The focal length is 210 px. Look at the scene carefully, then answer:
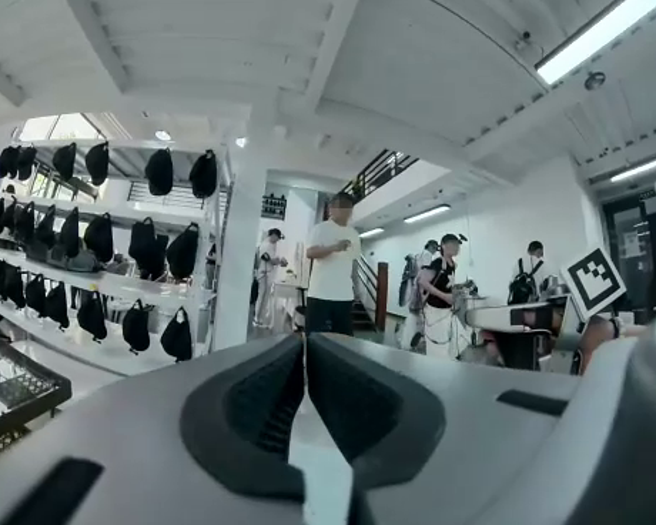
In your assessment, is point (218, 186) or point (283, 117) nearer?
point (218, 186)

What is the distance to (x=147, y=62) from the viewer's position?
993 millimetres

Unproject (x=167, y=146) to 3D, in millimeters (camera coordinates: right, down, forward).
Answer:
(-876, -628, 883)

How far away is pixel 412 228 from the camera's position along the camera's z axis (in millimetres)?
5329

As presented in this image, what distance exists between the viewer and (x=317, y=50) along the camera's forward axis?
1190 millimetres

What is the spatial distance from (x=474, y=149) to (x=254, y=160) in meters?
2.583

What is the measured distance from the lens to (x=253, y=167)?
1.521 m

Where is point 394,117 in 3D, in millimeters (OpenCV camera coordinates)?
(744, -1498, 1958)

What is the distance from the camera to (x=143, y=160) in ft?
3.415

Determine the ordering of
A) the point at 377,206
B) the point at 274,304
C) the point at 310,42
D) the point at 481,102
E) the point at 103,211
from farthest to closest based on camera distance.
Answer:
the point at 377,206
the point at 274,304
the point at 481,102
the point at 310,42
the point at 103,211

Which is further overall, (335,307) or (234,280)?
(335,307)

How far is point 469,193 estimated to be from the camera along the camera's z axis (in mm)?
3689

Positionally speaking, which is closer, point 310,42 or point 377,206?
point 310,42

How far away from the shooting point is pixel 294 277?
389.8cm

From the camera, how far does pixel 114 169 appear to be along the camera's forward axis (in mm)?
1103

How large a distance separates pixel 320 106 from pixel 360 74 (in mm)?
471

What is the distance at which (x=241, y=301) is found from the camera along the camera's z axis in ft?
4.764

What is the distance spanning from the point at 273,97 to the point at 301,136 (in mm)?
6010

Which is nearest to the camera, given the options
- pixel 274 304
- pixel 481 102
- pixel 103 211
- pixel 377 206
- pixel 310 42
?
pixel 103 211

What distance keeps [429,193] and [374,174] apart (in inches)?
74.13

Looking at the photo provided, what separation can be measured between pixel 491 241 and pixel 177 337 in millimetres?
4326

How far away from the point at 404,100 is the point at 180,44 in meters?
2.053

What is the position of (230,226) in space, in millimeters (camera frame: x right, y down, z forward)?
(-707, -256, 1447)
